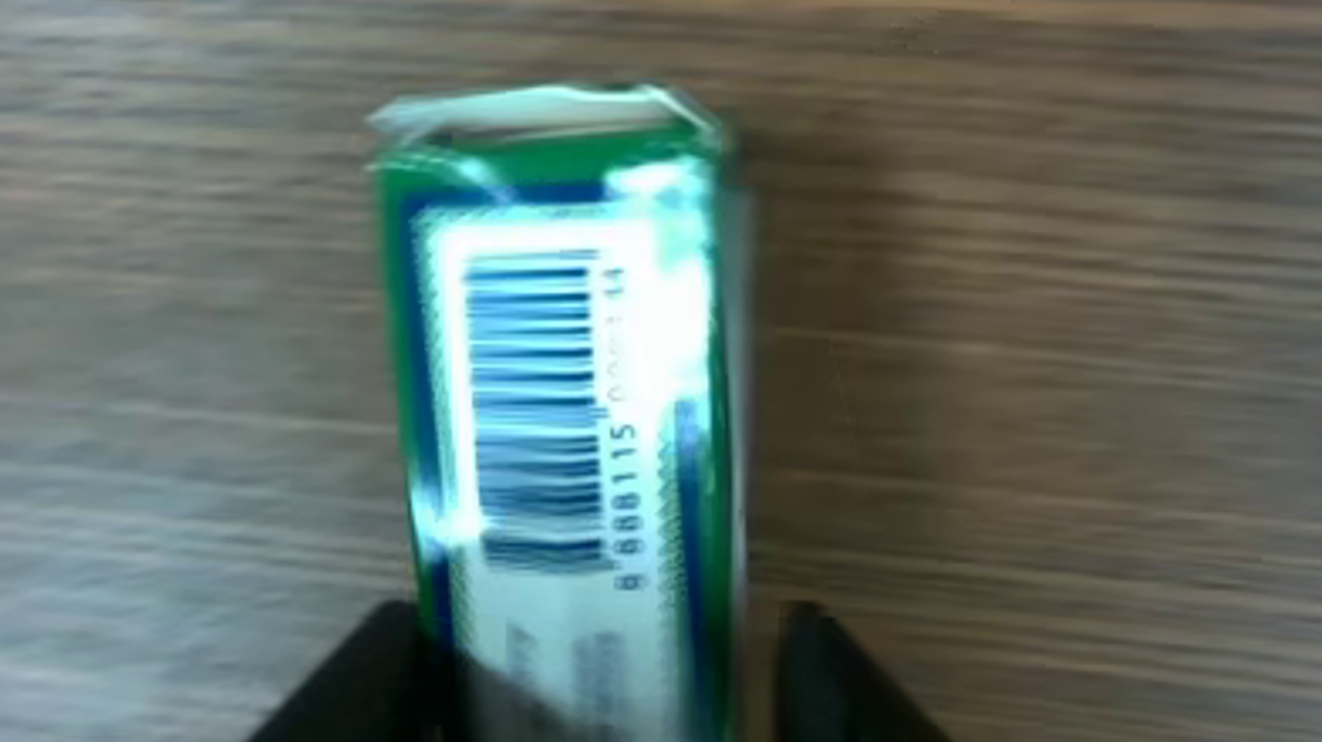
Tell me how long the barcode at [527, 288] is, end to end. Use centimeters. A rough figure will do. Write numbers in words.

Two centimetres.

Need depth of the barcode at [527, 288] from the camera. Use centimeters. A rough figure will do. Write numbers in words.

Eight centimetres.

